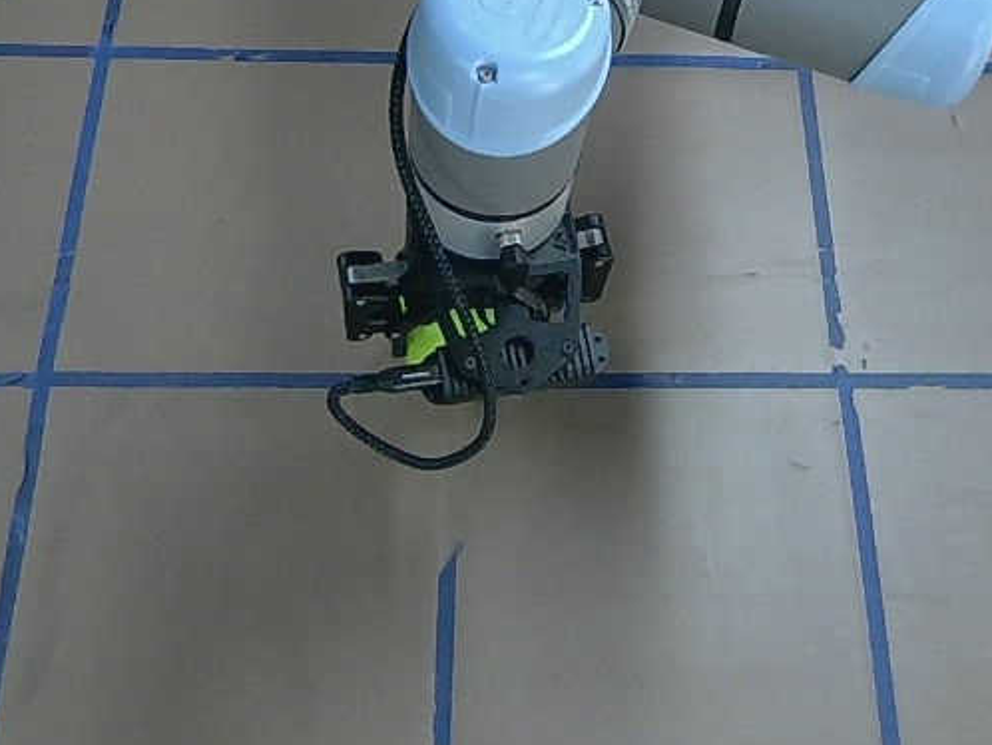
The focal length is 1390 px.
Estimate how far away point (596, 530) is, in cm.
80.9
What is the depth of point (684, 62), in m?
0.981
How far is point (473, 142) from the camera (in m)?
0.534
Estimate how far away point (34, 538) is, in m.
0.795
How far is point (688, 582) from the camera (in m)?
0.798
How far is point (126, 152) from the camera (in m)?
0.922
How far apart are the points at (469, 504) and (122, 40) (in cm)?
40.9
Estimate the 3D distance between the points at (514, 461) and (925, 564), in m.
0.247
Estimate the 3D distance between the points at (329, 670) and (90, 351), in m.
0.246
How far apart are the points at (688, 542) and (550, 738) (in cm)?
13.3
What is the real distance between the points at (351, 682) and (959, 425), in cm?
39.2
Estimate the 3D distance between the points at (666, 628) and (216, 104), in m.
0.453
